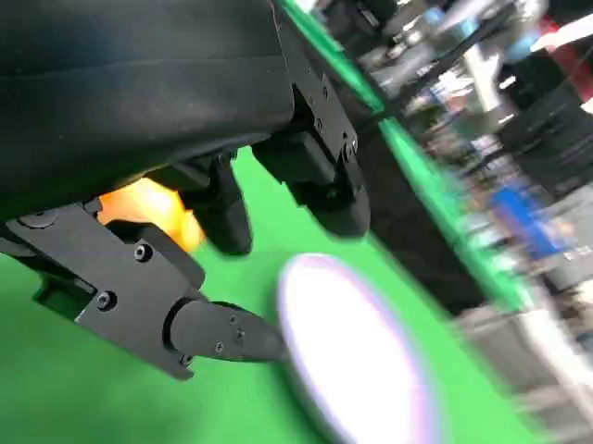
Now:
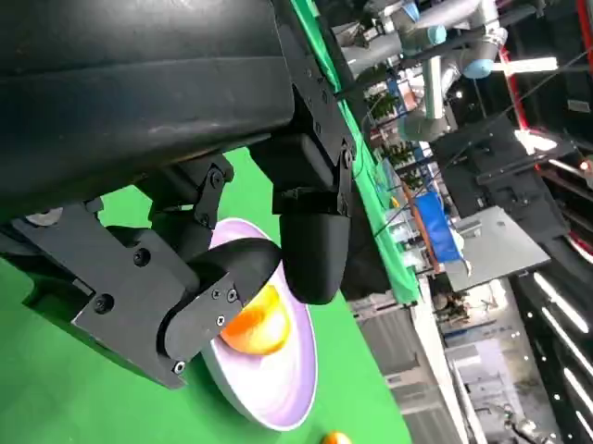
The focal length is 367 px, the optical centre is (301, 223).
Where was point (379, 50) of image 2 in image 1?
[410, 63]
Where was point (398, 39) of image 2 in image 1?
[427, 46]
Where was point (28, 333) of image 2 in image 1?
[128, 405]
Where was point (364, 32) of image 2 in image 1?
[388, 52]
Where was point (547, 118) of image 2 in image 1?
out of view
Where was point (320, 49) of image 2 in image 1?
[352, 77]
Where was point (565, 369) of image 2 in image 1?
out of view
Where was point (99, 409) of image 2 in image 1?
out of view
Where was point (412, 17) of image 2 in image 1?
[436, 20]
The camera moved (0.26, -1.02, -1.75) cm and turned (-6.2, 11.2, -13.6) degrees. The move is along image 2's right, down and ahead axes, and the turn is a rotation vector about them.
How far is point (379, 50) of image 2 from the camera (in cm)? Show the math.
Match in image 1: (410, 63)
Lens distortion: small
Corrected for the turn = (410, 63) rotated by (6.2, -11.2, 13.6) degrees = (378, 45)
Parallax in y = 45 - 50 = -5 px, too small to triangulate
Depth by eye: about 158.8 cm
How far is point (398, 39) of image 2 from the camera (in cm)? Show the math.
Match in image 1: (427, 46)
Lens distortion: small
Corrected for the turn = (427, 46) rotated by (6.2, -11.2, 13.6) degrees = (398, 34)
Parallax in y = 34 - 39 = -5 px, too small to triangulate
Depth by eye: about 157.0 cm
